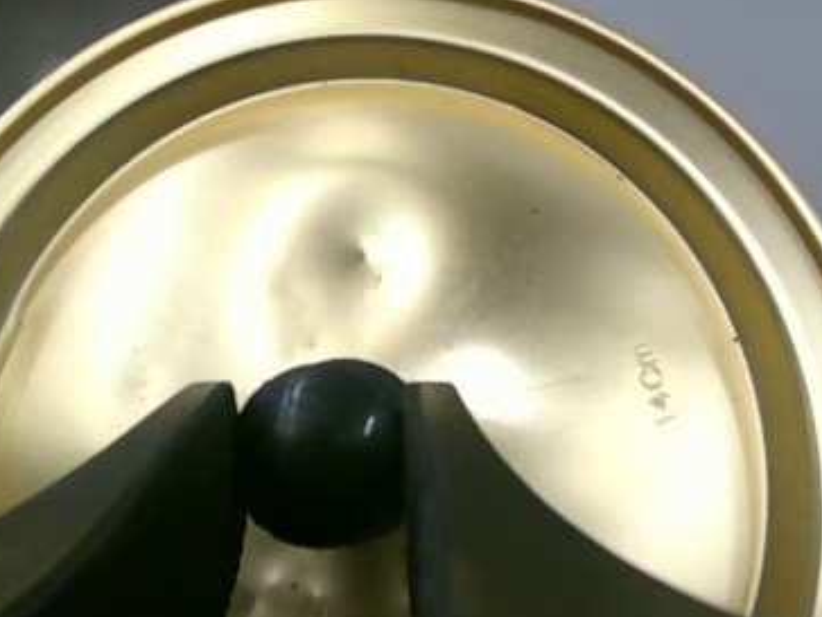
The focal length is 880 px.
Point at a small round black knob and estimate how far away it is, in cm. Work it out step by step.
Pixel: (321, 453)
Edge pixels: (320, 365), (320, 545)
Size in pixels = 545 − 365 = 180 px
Real size ≈ 2.4 cm
Depth = focal length × real size ÷ size in pixels = 880 × 2.4 ÷ 180 = 11.7 cm
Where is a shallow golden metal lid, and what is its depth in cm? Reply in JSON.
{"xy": [423, 175], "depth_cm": 15.1}
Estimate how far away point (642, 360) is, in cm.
14.2
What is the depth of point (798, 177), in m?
0.44
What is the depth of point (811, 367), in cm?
13.3
